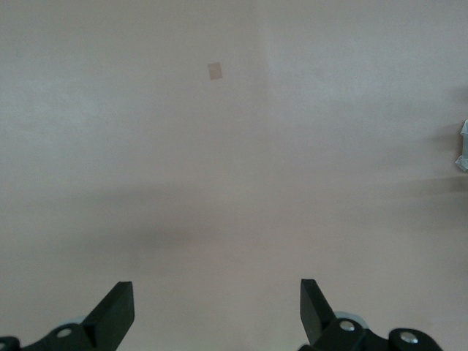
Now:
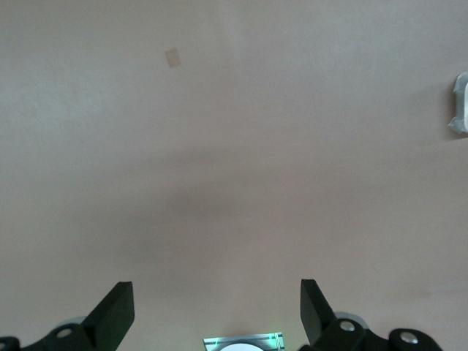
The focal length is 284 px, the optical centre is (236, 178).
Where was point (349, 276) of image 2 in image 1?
[357, 300]
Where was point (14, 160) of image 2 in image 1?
[29, 150]
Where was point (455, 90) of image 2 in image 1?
[462, 132]
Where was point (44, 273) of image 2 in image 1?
[34, 277]
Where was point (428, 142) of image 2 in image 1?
[437, 176]
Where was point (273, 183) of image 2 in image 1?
[293, 200]
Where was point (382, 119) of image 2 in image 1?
[399, 150]
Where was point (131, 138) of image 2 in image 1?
[159, 142]
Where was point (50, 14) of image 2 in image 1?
[101, 14]
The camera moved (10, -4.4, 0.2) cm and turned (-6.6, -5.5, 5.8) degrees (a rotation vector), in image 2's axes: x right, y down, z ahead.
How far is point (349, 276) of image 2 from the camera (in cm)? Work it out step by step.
In image 1: (357, 300)
Lens distortion: small
Without the rotation = (357, 300) rotated by (6.6, 5.5, -5.8) degrees = (395, 254)
Parallax in x = 395 − 349 = 46 px
Pixels from centre = 395 − 236 = 159 px
Depth = (focal length × move right − pixels from centre × move ahead) ÷ parallax = (284 × 10 − 159 × 0.2) ÷ 46 = (2840 − 31.8) ÷ 46 = 2808.2 ÷ 46 = 61.0 cm
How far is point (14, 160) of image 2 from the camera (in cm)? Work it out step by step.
In image 1: (29, 150)
Lens distortion: small
Without the rotation = (29, 150) rotated by (6.6, 5.5, -5.8) degrees = (62, 138)
Parallax in x = 62 − 14 = 48 px
Pixels from centre = 62 − 236 = -174 px
Depth = (focal length × move right − pixels from centre × move ahead) ÷ parallax = (284 × 10 − (-174) × 0.2) ÷ 48 = (2840 − (-34.8)) ÷ 48 = 2874.8 ÷ 48 = 59.9 cm
